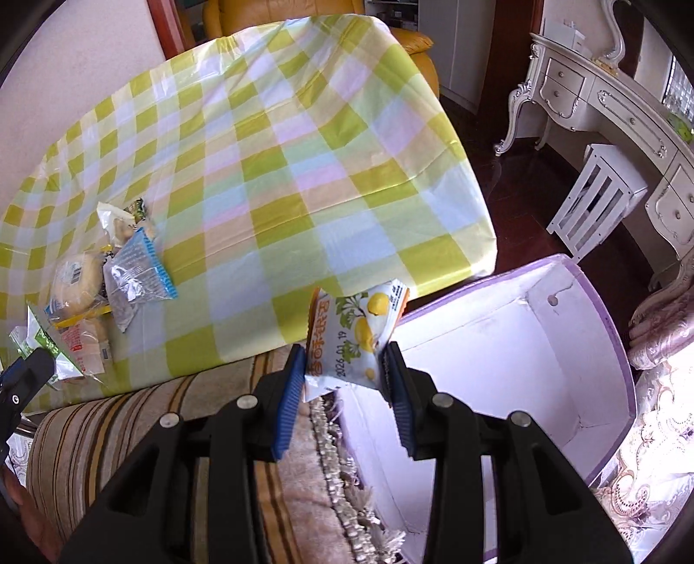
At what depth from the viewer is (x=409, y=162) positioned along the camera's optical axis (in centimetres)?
26.5

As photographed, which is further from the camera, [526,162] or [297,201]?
[526,162]

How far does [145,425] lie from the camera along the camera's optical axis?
0.136 metres

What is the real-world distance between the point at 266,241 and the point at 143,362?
173 millimetres

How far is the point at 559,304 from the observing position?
279mm

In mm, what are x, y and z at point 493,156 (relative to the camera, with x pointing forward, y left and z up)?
(1226, -841, 734)

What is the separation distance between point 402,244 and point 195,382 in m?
0.212

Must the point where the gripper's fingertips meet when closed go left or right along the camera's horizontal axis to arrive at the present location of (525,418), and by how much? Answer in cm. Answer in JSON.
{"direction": "right", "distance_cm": 5.5}

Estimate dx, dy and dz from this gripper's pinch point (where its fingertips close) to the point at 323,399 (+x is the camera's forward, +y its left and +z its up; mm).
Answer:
(70, 19, -54)

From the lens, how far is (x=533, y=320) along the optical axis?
32.4 cm

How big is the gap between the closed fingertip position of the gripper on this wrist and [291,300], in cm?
10.0

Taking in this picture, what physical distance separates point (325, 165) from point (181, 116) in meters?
0.392

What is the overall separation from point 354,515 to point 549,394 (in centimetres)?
31.9

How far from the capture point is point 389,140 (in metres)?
0.273

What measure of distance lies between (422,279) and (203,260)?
0.693 ft

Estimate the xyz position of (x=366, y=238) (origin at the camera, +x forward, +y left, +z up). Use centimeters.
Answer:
(23.8, -1.9, 4.3)

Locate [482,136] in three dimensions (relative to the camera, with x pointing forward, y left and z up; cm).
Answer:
(133.4, -86.3, 94.2)

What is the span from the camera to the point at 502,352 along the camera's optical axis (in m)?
0.310

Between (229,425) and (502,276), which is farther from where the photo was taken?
(502,276)

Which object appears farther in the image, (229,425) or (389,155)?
(389,155)

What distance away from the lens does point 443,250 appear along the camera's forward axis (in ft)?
0.747

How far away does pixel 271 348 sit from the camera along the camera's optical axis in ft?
0.673

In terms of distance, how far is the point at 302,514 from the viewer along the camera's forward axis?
108 mm

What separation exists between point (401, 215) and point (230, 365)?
0.673 ft

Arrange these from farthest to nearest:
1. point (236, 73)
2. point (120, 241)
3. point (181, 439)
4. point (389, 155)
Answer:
point (236, 73) → point (389, 155) → point (120, 241) → point (181, 439)

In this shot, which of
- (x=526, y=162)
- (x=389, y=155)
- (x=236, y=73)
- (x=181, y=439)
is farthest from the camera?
(x=526, y=162)

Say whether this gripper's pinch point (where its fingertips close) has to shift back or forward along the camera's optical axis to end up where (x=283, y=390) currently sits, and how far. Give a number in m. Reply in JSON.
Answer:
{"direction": "back", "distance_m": 0.043}
